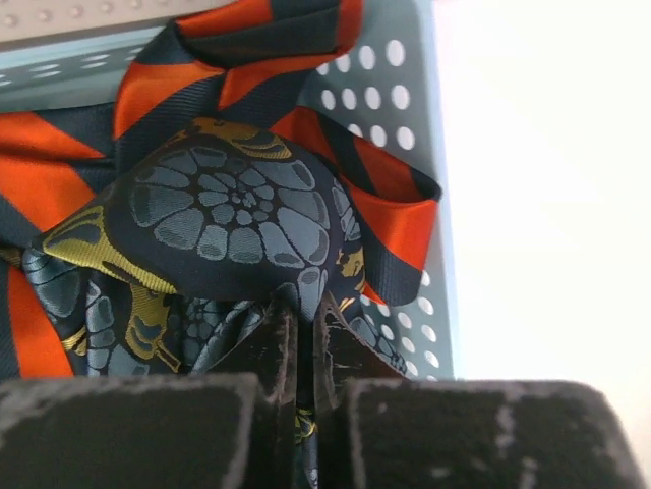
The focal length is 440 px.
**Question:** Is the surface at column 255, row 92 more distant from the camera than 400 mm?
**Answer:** Nope

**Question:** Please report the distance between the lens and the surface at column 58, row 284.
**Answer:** About 13.7 cm

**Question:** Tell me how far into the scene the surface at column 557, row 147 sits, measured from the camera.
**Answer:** About 32.5 cm

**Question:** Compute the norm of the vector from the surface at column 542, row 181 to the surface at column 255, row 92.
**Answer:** About 25.3 cm

